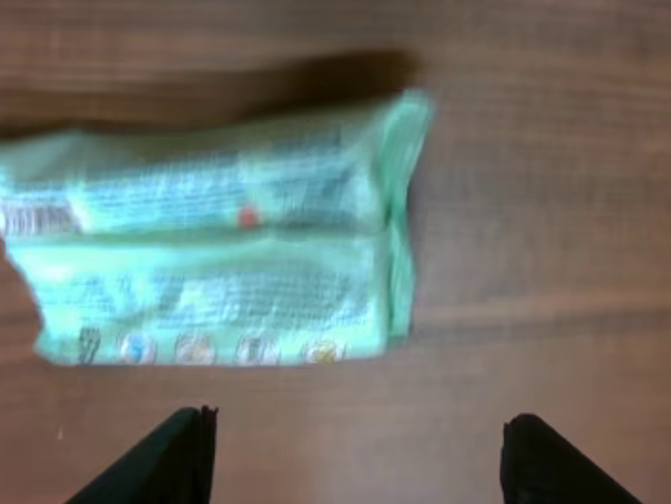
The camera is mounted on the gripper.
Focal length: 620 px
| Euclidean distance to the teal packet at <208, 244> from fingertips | 84 mm |
